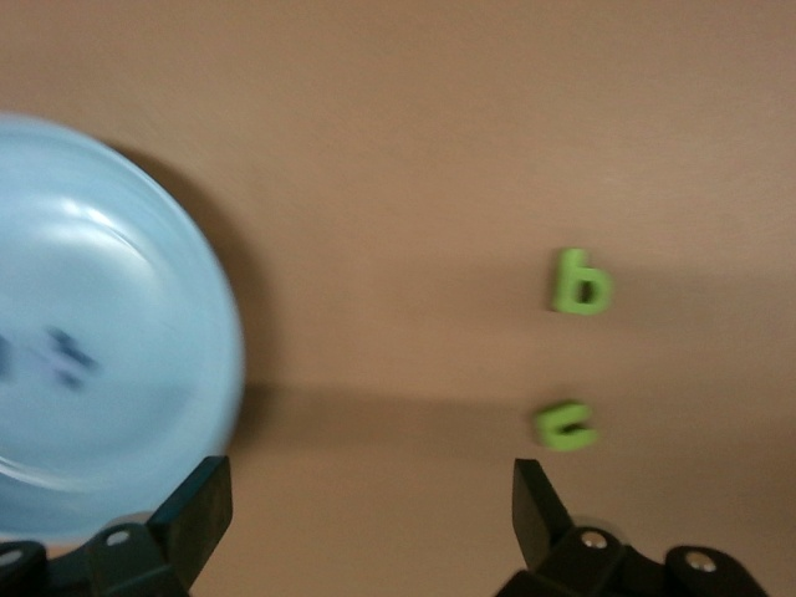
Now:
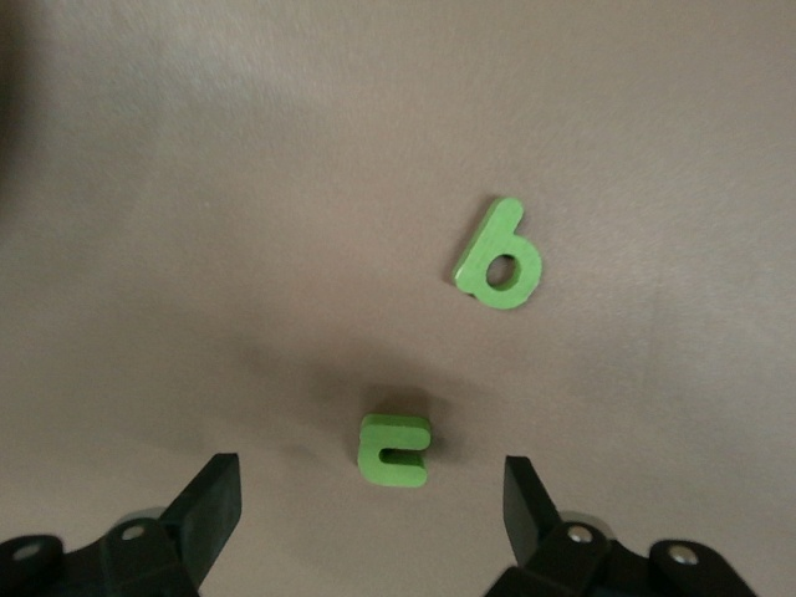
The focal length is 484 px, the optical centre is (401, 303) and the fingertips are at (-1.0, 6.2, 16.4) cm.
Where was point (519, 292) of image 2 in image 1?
[603, 300]
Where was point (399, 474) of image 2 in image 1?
[574, 439]
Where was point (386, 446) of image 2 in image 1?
[558, 425]
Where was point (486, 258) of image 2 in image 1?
[573, 288]
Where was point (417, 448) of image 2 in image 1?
[577, 419]
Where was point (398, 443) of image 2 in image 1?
[563, 421]
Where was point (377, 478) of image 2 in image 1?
[561, 447]
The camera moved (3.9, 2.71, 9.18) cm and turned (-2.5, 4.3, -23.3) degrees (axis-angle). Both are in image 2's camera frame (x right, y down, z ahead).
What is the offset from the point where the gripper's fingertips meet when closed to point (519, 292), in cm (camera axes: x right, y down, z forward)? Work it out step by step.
In image 1: (603, 300)
Lens distortion: small
With the camera's turn undone = (603, 300) rotated by (2.5, -4.3, 23.3) degrees = (552, 350)
Disparity in y = 350 - 292 = 58 px
Pixels from centre = 350 - 303 = 47 px
Depth = (focal length * move down - pixels from centre * move ahead) / disparity = (484 * 2.71 - 47 * 9.18) / 58 = (1311.64 - 431.46) / 58 = 880.18 / 58 = 15.2 cm
Right of the camera = (x - centre x) * depth / focal length = (519 - 401) * 15.2 / 484 = 3.7 cm
Down from the camera = (y - centre y) * depth / focal length = (292 - 303) * 15.2 / 484 = -0.3 cm
Offset = (right, down, depth) - fingertips = (3.7, -0.3, 15.2) - (-1.0, 6.2, 16.4) = (4.7, -6.5, -1.2) cm
Is that point where the fingertips would close? no
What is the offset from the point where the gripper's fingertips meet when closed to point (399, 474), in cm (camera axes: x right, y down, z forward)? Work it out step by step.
In image 1: (574, 439)
Lens distortion: small
With the camera's turn undone = (574, 439) rotated by (2.5, -4.3, 23.3) degrees = (472, 463)
Disparity in x = 472 - 399 = 73 px
Pixels from centre = 472 - 401 = 71 px
Depth = (focal length * move right - pixels from centre * move ahead) / disparity = (484 * 3.9 - 71 * 9.18) / 73 = (1887.6 - 651.78) / 73 = 1235.82 / 73 = 16.9 cm
Right of the camera = (x - centre x) * depth / focal length = (399 - 401) * 16.9 / 484 = -0.1 cm
Down from the camera = (y - centre y) * depth / focal length = (474 - 303) * 16.9 / 484 = 6.0 cm
Offset = (right, down, depth) - fingertips = (-0.1, 6.0, 16.9) - (-1.0, 6.2, 16.4) = (0.9, -0.2, 0.5) cm
Is that point where the fingertips would close? maybe
